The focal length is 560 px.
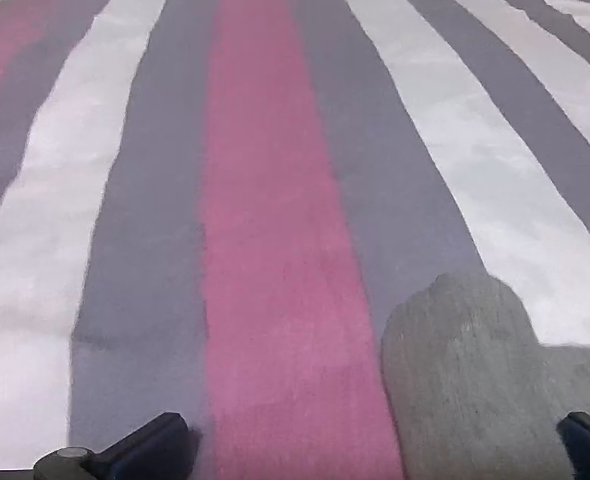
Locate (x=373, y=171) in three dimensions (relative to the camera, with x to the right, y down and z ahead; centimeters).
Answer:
(3.4, -3.0, 24.7)

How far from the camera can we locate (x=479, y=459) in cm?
13.2

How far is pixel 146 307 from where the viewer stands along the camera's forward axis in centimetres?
18.8

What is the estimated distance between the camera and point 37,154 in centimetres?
26.8

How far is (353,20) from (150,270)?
0.926 ft

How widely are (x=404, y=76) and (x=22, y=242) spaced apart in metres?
0.230

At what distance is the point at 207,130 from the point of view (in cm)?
27.6

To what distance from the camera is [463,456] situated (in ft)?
0.439

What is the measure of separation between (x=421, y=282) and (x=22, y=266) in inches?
6.10

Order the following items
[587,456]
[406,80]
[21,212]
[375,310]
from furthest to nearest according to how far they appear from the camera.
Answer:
[406,80] → [21,212] → [375,310] → [587,456]

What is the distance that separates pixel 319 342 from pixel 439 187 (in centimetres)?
10.1

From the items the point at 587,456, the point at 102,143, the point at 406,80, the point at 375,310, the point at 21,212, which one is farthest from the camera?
the point at 406,80

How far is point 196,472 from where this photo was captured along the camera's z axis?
139 mm

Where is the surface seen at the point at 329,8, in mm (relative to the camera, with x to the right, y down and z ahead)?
(23, -184, 420)

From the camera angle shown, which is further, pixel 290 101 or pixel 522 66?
pixel 522 66

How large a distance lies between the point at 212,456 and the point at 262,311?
0.055m

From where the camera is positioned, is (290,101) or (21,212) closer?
(21,212)

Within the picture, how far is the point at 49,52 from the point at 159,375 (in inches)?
12.29

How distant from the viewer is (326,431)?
0.491 ft

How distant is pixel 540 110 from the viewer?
0.301 meters

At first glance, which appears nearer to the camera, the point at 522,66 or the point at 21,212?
the point at 21,212

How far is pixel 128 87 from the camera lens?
1.046 feet

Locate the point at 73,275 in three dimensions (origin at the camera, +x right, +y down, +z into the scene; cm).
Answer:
(-8.4, 1.2, 20.1)
